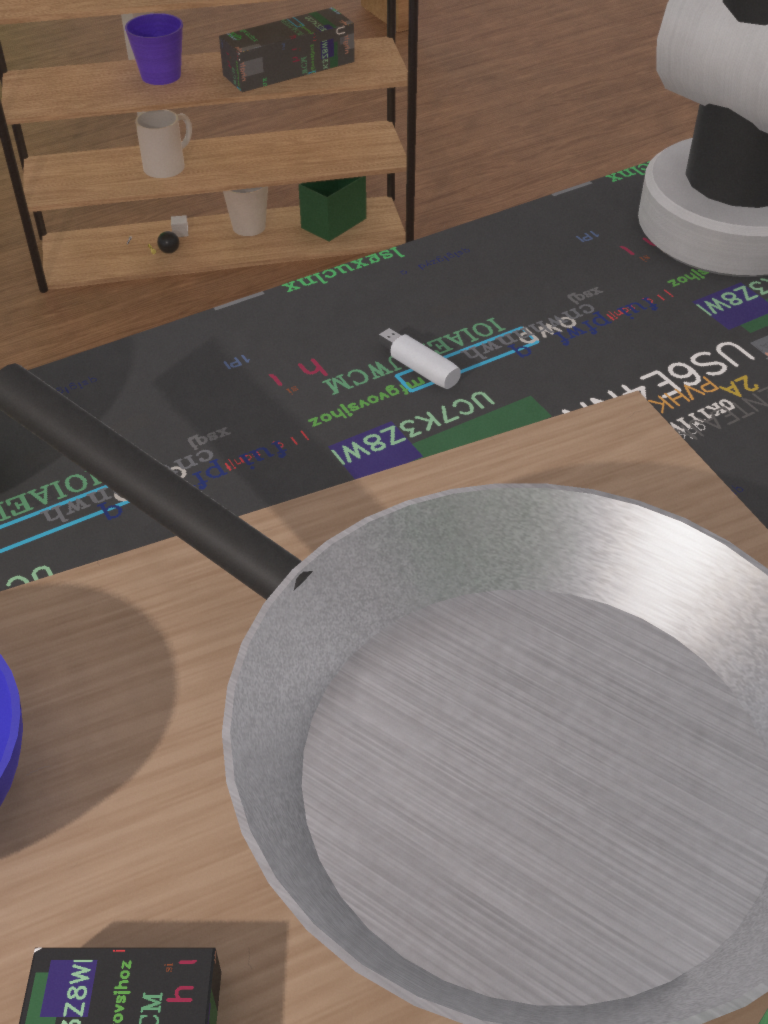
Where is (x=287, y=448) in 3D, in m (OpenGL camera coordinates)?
(-0.050, 0.033, -0.600)

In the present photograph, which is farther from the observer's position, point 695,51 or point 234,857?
point 695,51

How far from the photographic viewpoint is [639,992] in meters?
0.402

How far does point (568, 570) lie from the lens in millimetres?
523

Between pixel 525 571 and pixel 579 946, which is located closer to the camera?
pixel 579 946

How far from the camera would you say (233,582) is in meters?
0.537

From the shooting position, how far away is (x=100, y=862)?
440 mm

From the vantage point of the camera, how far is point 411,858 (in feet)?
1.434

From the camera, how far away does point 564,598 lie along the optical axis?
0.524 meters

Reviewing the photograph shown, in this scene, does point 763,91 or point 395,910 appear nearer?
point 395,910

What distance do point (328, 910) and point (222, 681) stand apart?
0.416 feet

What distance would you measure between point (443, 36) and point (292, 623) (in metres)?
2.573

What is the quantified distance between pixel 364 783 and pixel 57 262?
1826 millimetres

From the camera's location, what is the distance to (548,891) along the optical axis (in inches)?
16.84

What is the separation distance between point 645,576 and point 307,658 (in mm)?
152

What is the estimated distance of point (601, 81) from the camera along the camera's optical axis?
8.538 ft

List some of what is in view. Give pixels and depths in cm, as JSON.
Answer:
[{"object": "plug", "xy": [421, 359], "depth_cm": 63.2}]

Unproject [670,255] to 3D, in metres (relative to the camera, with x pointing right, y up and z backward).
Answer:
(0.175, 0.157, -0.714)
